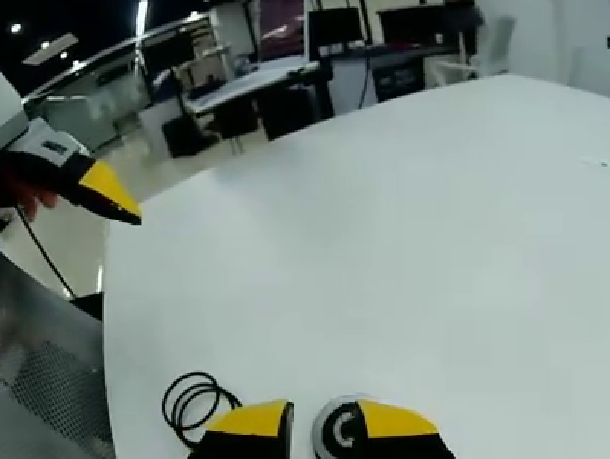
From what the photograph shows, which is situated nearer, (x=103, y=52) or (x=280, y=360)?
(x=280, y=360)

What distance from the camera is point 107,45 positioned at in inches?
148.76

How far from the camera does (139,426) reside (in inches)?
6.53

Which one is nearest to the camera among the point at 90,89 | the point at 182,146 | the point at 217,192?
the point at 217,192

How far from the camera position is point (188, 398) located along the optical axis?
6.98 inches

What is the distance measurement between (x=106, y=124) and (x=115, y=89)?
56.5 cm

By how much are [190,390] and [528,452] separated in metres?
0.205

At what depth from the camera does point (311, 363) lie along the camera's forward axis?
7.36 inches

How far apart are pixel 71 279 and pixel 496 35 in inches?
122.99

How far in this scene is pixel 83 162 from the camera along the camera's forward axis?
6.47 inches

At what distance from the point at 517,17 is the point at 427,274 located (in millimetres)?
2058

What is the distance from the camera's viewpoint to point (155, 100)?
129.37 inches

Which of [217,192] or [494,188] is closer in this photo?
[494,188]

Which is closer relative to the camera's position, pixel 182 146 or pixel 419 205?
pixel 419 205

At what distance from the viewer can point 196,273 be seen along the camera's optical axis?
0.961 feet

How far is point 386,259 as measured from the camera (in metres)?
0.249

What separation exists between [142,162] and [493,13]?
3.889 meters

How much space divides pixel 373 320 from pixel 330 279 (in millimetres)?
54

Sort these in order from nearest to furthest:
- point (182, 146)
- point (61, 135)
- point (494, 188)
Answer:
point (61, 135), point (494, 188), point (182, 146)

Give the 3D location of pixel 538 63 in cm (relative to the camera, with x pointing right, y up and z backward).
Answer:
(133.1, 98.6, -132.3)

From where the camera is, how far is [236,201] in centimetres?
40.1

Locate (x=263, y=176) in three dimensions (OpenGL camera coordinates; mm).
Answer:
(-58, 74, -445)

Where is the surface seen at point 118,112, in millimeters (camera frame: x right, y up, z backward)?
(-2902, 1824, -4180)
